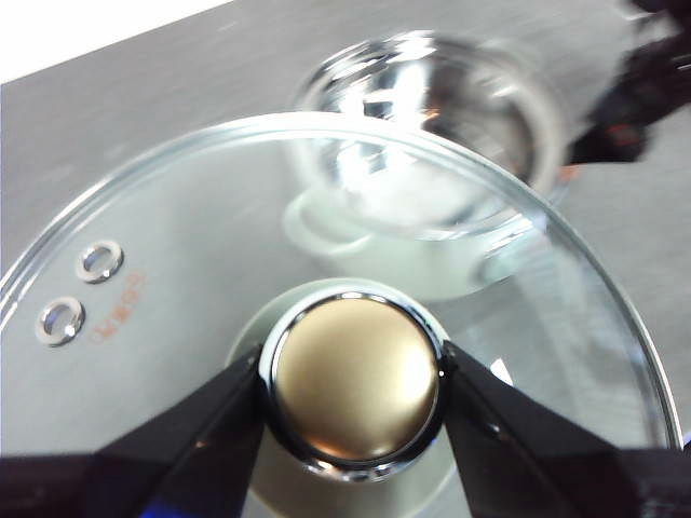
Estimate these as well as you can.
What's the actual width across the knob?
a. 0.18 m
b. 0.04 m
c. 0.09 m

b. 0.04 m

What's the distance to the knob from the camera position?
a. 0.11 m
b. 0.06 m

a. 0.11 m

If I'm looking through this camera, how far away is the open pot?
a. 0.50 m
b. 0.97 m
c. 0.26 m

a. 0.50 m

